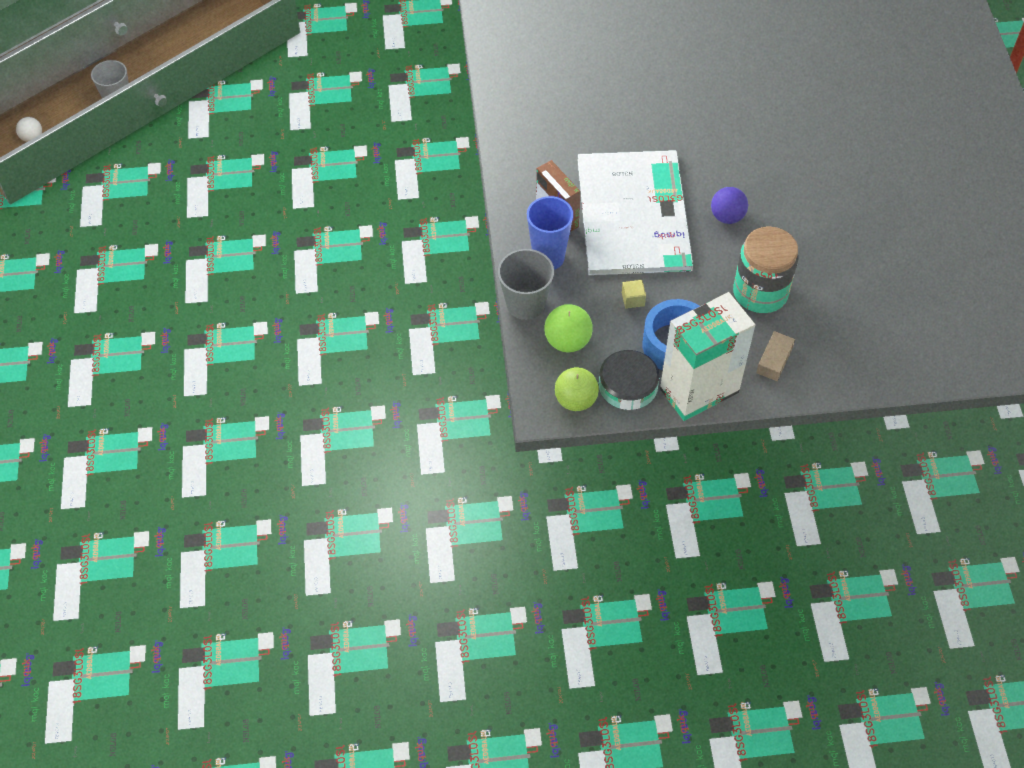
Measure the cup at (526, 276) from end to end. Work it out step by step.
Physical span ≈ 10.3 cm
Edge pixels: (526, 249), (526, 319)
Apparent span = 319 − 249 = 70 px
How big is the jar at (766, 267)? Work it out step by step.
Physical span ≈ 12.8 cm
Edge pixels: (755, 311), (776, 228)
Apparent span = √((776 − 755)² + (311 − 228)²) = 86 px
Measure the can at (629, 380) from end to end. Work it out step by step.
Physical span ≈ 8.8 cm
Edge pixels: (629, 350), (629, 409)
Apparent span = 409 − 350 = 59 px
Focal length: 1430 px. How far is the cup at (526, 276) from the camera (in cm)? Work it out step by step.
Distance = focal length × physical span / apparent span = 1430 × 10.3 / 70 = 210.4 cm
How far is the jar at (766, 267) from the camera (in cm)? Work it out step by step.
Distance = focal length × physical span / apparent span = 1430 × 12.8 / 86 = 212.8 cm
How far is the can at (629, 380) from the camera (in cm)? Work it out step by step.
Distance = focal length × physical span / apparent span = 1430 × 8.8 / 59 = 213.3 cm
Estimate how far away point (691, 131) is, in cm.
232.4
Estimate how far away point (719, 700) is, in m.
2.598
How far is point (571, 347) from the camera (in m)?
2.059
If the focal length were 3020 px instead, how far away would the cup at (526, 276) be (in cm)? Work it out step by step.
Distance = focal length × physical span / apparent span = 3020 × 10.3 / 70 = 444.4 cm
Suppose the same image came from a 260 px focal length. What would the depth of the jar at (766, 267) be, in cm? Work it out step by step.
Distance = focal length × physical span / apparent span = 260 × 12.8 / 86 = 38.7 cm
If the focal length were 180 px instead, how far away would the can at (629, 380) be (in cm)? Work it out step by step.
Distance = focal length × physical span / apparent span = 180 × 8.8 / 59 = 26.8 cm
